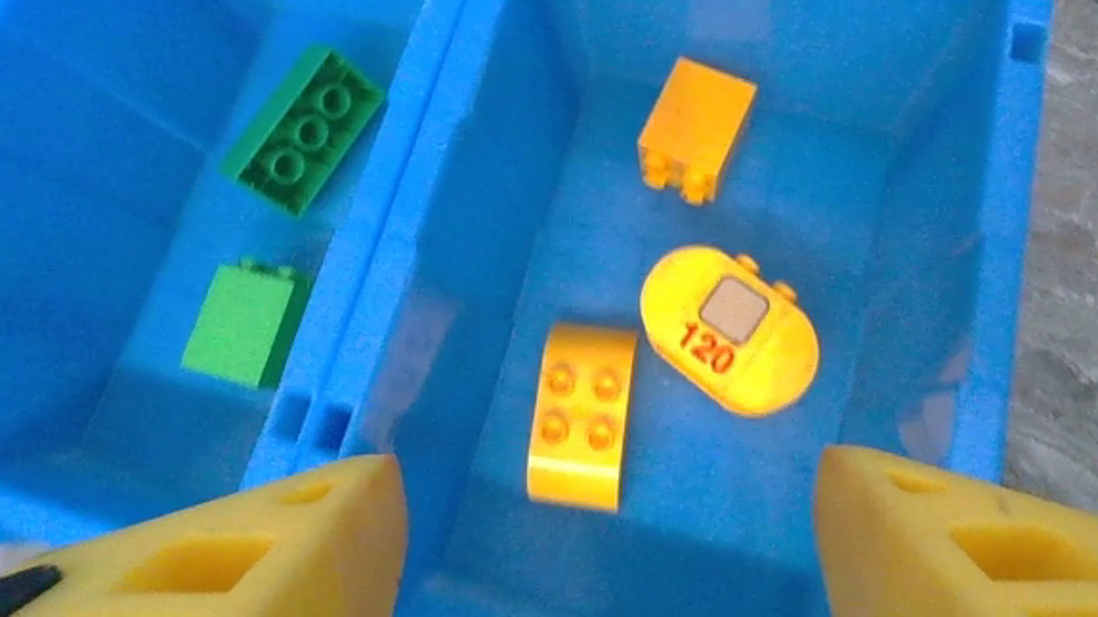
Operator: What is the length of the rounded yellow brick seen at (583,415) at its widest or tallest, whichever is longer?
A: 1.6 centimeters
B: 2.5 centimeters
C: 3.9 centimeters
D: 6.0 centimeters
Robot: D
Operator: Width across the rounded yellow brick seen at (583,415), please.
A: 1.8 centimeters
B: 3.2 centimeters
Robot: B
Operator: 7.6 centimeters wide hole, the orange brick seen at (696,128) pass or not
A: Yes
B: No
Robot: A
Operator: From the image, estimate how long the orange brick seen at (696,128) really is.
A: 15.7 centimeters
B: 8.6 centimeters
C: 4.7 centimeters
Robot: C
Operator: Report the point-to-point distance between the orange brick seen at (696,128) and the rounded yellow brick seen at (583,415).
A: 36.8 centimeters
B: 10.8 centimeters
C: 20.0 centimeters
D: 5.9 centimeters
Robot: B
